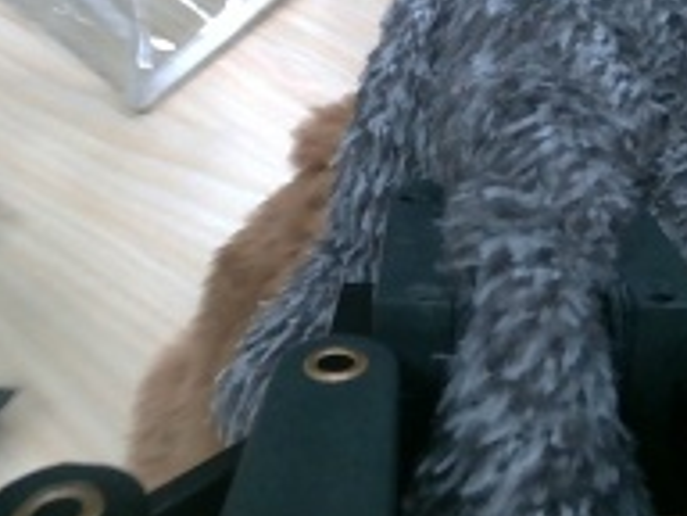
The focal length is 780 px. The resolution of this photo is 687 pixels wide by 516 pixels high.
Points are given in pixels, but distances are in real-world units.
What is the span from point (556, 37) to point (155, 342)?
0.748 ft

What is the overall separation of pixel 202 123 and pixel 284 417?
287mm

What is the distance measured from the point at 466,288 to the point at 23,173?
0.289 metres

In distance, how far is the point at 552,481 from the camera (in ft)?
0.217

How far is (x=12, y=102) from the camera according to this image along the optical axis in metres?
0.347

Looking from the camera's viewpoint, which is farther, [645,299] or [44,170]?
[44,170]

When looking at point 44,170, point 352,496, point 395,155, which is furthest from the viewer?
point 44,170

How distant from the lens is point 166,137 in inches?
13.20

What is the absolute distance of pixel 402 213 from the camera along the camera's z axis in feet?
0.302

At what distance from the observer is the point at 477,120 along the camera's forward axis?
9.1cm

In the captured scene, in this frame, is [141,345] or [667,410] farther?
[141,345]

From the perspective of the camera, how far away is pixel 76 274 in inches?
12.07

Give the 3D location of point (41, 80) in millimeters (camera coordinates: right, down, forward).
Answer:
(-131, -78, 353)

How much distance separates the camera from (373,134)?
0.107 m

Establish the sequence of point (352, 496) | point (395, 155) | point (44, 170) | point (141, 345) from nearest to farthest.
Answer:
point (352, 496) < point (395, 155) < point (141, 345) < point (44, 170)

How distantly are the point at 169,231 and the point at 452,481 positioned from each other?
0.258 m

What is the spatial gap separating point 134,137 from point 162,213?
0.132 ft

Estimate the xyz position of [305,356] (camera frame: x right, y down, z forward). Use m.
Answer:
(-0.003, 0.009, 0.074)

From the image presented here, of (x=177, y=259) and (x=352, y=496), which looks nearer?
(x=352, y=496)

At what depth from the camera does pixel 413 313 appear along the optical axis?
7.8 centimetres

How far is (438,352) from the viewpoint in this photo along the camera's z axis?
7.8 cm

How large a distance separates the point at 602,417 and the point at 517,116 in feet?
0.119

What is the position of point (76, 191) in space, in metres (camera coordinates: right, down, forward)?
(-0.105, -0.027, 0.325)
